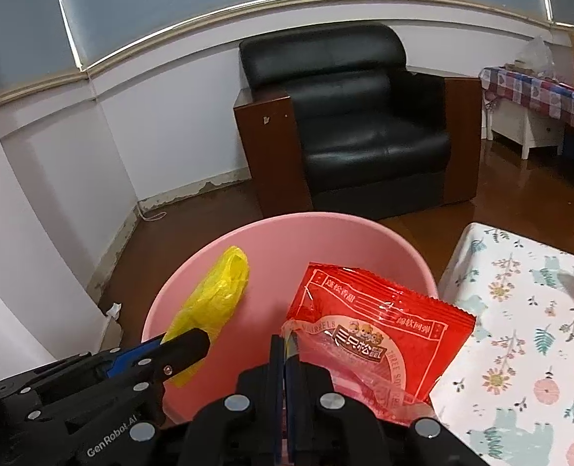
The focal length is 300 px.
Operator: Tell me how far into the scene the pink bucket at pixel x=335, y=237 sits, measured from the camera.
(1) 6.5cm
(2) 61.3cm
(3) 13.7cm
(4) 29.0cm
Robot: 4
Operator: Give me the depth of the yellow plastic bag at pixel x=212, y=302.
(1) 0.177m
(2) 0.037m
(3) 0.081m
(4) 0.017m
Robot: 1
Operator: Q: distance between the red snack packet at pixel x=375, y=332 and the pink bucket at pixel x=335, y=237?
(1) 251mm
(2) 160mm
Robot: 2
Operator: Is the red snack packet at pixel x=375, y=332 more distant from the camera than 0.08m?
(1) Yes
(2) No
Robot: 1
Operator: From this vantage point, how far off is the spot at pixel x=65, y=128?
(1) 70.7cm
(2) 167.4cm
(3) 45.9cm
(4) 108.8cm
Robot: 4
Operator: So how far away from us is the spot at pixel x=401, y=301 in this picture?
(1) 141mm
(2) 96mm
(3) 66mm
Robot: 1
